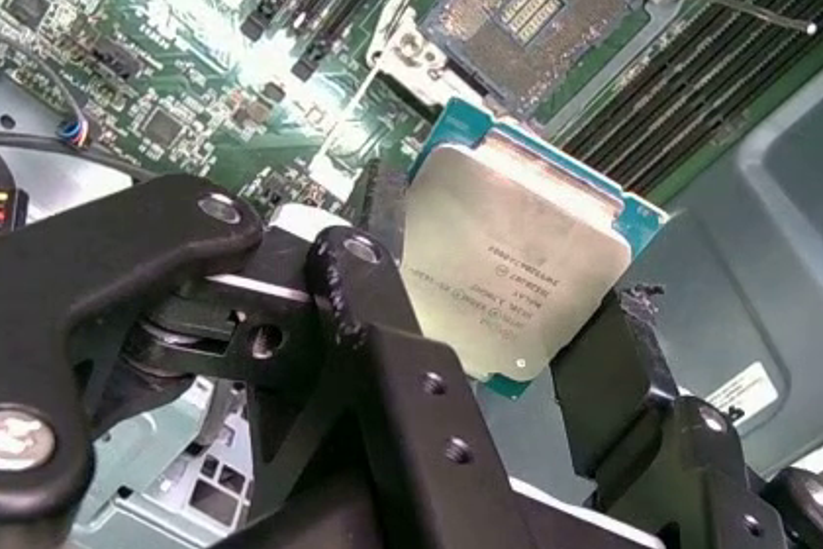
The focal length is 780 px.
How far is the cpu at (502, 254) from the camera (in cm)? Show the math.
Physical size ~ 4.1 cm
Edge pixels: (406, 197), (594, 310)
Size in pixels = sqrt((594 - 406)**2 + (310 - 197)**2) = 219 px
Depth = focal length * physical size / size in pixels = 780 * 4.1 / 219 = 14.6 cm
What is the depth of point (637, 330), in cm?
14.1
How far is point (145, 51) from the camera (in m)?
0.275
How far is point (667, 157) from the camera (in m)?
0.290
